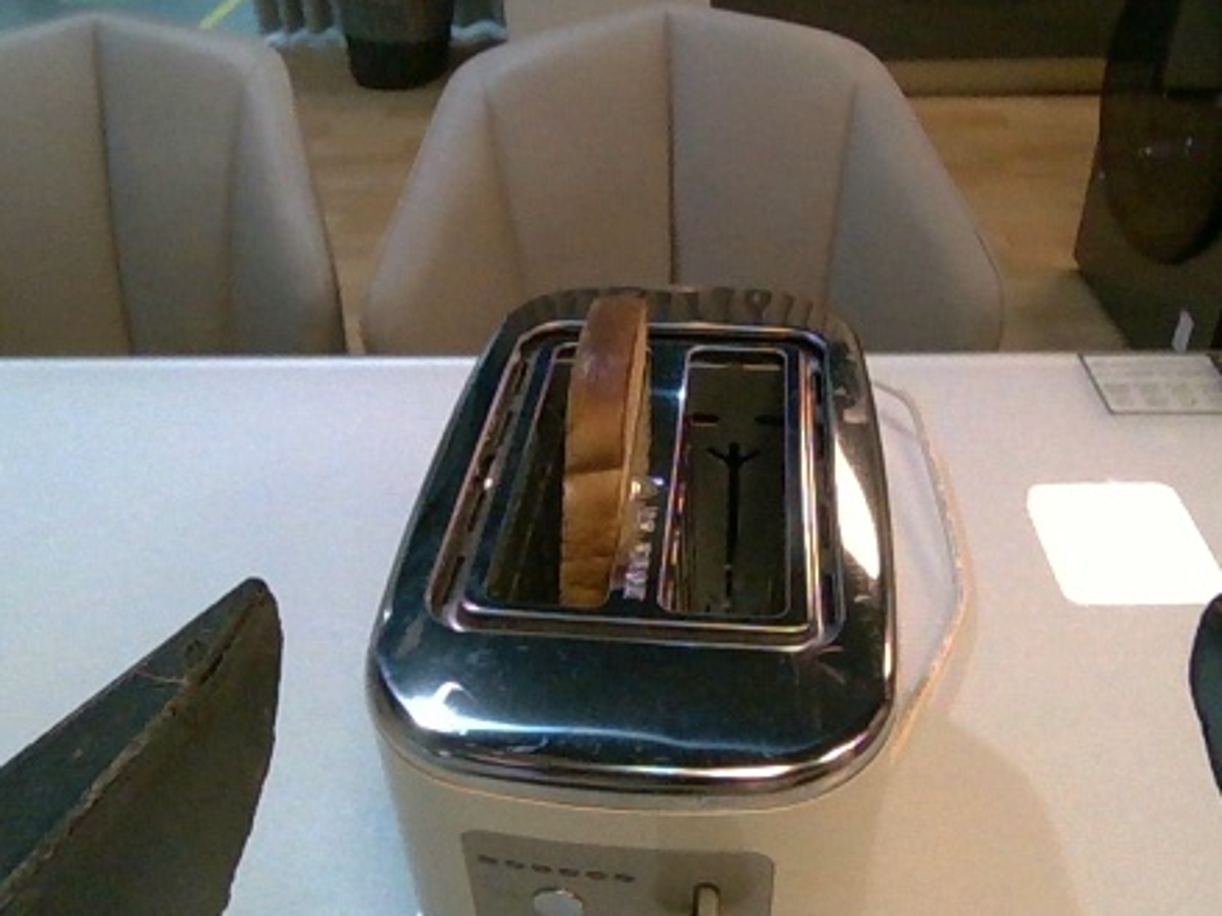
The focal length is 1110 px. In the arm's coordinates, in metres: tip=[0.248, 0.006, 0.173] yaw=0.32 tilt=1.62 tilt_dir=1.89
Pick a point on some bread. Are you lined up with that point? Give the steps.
Bread: pixel (608, 432)
Where the gripper would land if it went straight down: below the picture
Offset right in the picture: about -0.023 m
Offset up in the picture: about 0.222 m
Picture right, in the arm's axes = (cos(yaw), sin(yaw)) = (cos(0.32), sin(0.32)) = (0.949, 0.315)
Picture up, in the arm's axes = (-sin(yaw), cos(yaw)) = (-0.315, 0.949)
Move = offset right * picture right + offset up * picture up = -0.023 * (0.949, 0.315) + 0.222 * (-0.315, 0.949) = (-0.092, 0.203) m
Goal = tip + move = (0.248, 0.006) + (-0.092, 0.203) = (0.156, 0.209) m
Distance to move = sqrt((-0.092)^2 + 0.203^2) = 0.223 m
Lined up (within 0.02 m)? 0.223 >= 0.02, so no
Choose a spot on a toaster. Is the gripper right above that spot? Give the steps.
Toaster: pixel (644, 672)
Where the gripper would land if it went straight down: below the picture
Offset right in the picture: about -0.013 m
Offset up in the picture: about 0.150 m
Picture right, in the arm's axes = (cos(yaw), sin(yaw)) = (cos(0.32), sin(0.32)) = (0.949, 0.315)
Picture up, in the arm's axes = (-sin(yaw), cos(yaw)) = (-0.315, 0.949)
Move = offset right * picture right + offset up * picture up = -0.013 * (0.949, 0.315) + 0.150 * (-0.315, 0.949) = (-0.060, 0.138) m
Goal = tip + move = (0.248, 0.006) + (-0.060, 0.138) = (0.188, 0.144) m
Distance to move = sqrt((-0.060)^2 + 0.138^2) = 0.150 m
Lined up (within 0.02 m)? 0.150 >= 0.02, so no
